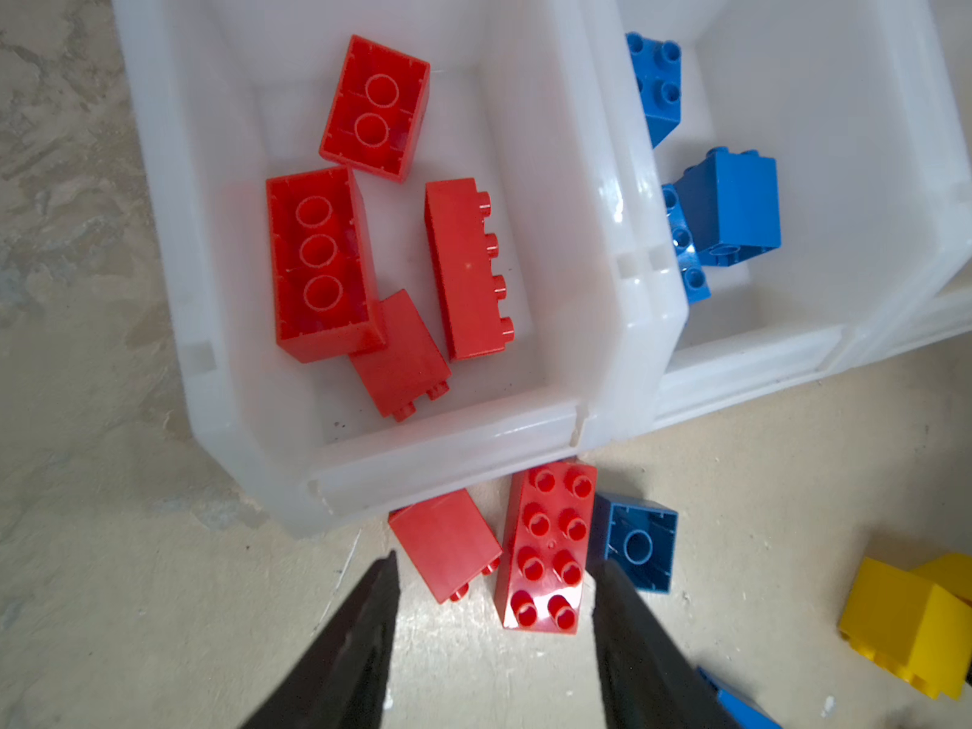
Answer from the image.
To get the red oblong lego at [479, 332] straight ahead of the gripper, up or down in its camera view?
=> The gripper should go up.
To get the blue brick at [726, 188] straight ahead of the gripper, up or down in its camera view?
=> The gripper should go up.
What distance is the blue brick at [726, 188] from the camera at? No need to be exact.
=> The camera is 7 in from the blue brick at [726, 188].
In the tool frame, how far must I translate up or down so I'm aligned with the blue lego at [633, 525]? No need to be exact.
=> The gripper's vertical error to the blue lego at [633, 525], expressed in its own frame, is 2 in down.
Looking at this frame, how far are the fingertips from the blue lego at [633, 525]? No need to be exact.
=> 4 in away.
